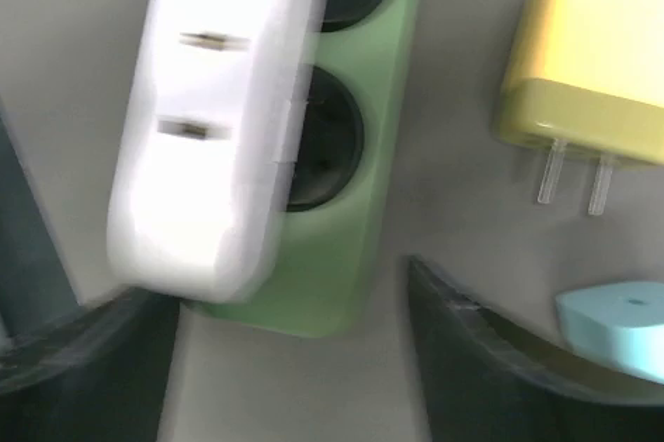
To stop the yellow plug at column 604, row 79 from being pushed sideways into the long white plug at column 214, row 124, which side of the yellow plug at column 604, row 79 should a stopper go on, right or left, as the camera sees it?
left

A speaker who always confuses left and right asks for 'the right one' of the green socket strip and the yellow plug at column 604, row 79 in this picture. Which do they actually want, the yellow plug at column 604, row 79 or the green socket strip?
the green socket strip

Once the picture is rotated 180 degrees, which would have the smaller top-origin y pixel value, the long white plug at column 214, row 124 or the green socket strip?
the green socket strip

